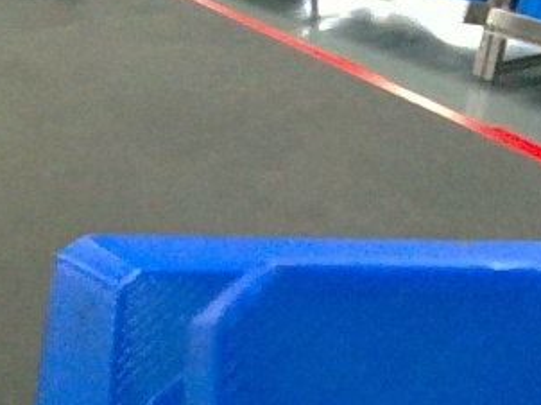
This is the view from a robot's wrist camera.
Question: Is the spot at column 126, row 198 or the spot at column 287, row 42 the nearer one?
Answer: the spot at column 126, row 198

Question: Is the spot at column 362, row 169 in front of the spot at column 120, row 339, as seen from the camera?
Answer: no

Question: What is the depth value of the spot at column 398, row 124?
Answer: about 31.5 inches

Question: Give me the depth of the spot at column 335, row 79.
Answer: about 36.5 inches

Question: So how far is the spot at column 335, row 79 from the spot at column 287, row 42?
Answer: about 5.9 inches

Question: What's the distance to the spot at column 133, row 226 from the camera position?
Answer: about 22.4 inches

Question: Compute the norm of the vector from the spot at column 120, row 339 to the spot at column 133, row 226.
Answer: about 20.0 inches

